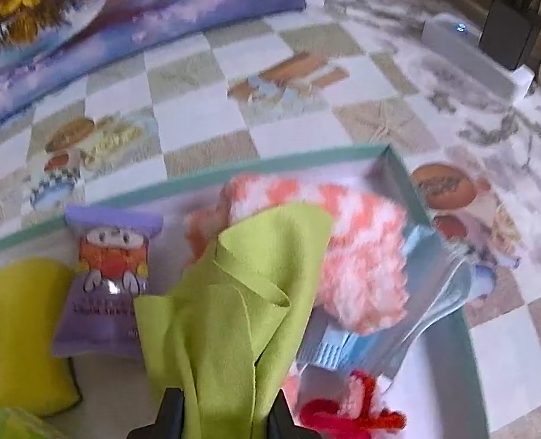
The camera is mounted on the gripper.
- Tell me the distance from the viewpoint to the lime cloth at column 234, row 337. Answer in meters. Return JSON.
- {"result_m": 0.107}
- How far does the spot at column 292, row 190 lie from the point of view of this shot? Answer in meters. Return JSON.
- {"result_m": 0.163}
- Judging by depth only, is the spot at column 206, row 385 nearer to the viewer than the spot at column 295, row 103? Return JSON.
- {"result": true}
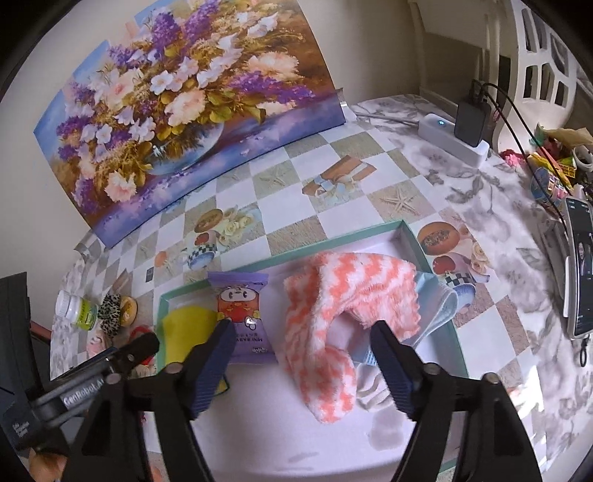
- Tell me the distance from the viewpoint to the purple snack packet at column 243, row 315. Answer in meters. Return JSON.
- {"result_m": 0.194}
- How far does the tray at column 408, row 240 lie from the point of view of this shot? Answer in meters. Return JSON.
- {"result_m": 0.200}
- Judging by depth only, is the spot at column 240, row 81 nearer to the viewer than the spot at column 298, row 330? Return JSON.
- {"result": false}
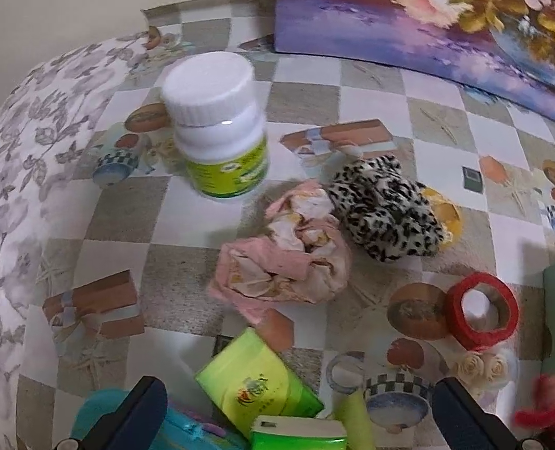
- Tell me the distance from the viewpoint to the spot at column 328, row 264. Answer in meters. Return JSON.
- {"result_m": 0.193}
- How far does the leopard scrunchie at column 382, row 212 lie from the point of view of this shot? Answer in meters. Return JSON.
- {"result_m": 0.192}
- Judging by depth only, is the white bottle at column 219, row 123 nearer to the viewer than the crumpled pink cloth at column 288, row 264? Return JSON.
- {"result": true}
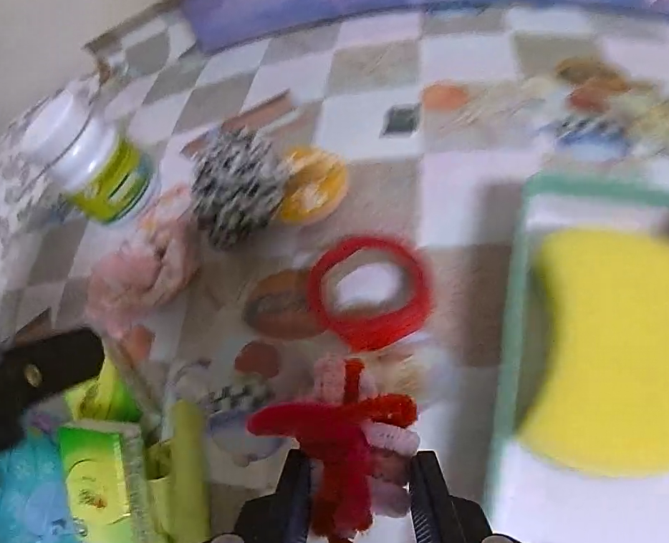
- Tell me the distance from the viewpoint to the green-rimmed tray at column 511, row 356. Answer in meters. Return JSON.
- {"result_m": 0.151}
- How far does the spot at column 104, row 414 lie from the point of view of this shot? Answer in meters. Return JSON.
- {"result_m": 0.203}
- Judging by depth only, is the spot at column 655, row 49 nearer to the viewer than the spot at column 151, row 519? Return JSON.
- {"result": false}
